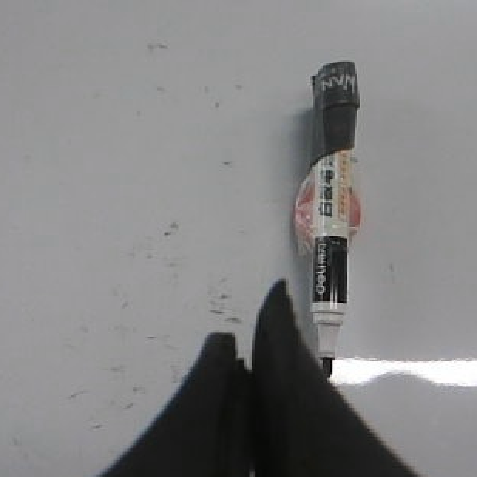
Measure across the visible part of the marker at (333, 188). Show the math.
Real span ≈ 13.5 cm
Edge pixels: (331, 372), (335, 62)
Span in the image = √((335 − 331)² + (372 − 62)²) = 310 px
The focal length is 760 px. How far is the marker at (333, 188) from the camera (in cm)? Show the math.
Depth = focal length × real span ÷ span in the image = 760 × 13.5 ÷ 310 = 33.1 cm
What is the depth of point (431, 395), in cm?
32.5
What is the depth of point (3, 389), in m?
0.33
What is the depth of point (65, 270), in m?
0.34
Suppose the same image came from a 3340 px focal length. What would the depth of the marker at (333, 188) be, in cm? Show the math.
Depth = focal length × real span ÷ span in the image = 3340 × 13.5 ÷ 310 = 145.5 cm
